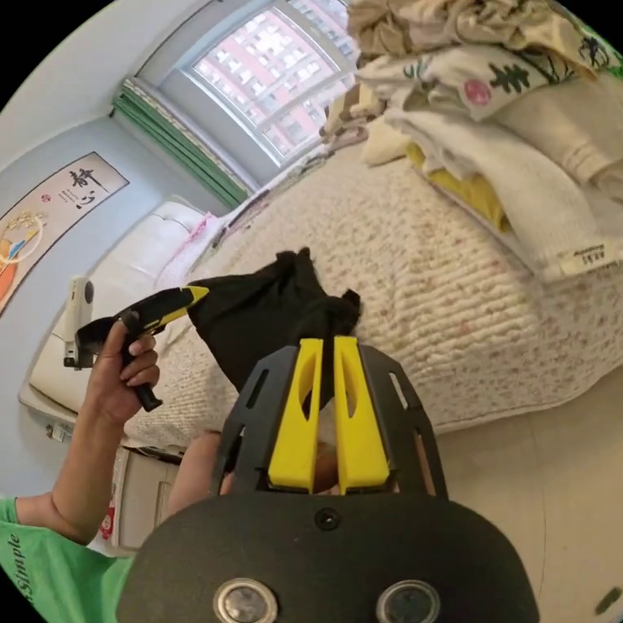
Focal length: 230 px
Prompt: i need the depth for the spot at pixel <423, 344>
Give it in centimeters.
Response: 22.1 centimeters.

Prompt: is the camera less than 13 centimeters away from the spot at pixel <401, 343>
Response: No.

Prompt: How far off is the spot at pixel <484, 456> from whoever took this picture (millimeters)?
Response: 548 millimeters.

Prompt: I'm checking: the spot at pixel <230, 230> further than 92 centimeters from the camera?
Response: Yes.

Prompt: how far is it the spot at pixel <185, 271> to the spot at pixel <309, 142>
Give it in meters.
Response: 2.365 meters.

